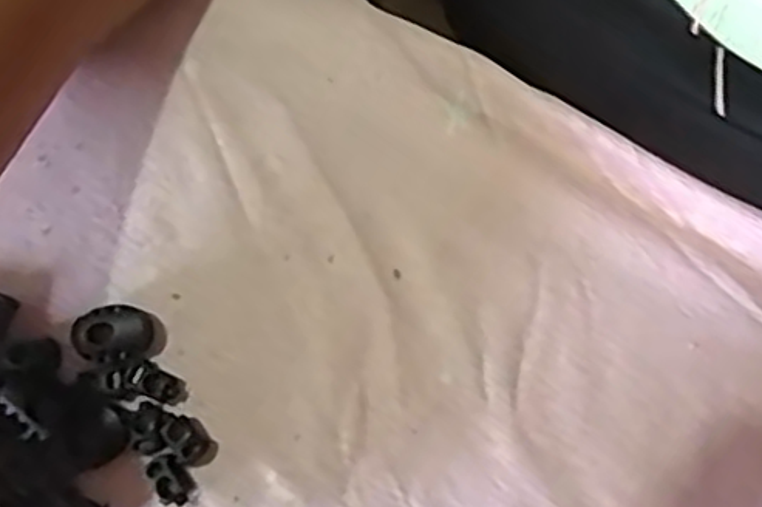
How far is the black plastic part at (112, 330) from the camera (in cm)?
27.4
